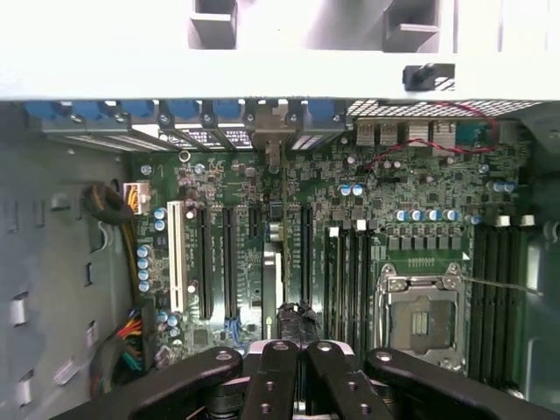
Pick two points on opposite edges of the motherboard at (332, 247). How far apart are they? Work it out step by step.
Actual span ≈ 27.5 cm
Edges: (138, 244), (475, 250)
Span in the image = √((475 - 138)² + (250 - 244)²) = 337 px
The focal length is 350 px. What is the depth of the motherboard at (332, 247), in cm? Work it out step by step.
Depth = focal length × actual span / span in the image = 350 × 27.5 / 337 = 28.6 cm
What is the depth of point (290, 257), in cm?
27.7
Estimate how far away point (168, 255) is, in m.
0.275
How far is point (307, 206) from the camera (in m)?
0.274
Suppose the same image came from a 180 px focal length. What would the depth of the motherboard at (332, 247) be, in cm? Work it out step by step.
Depth = focal length × actual span / span in the image = 180 × 27.5 / 337 = 14.7 cm
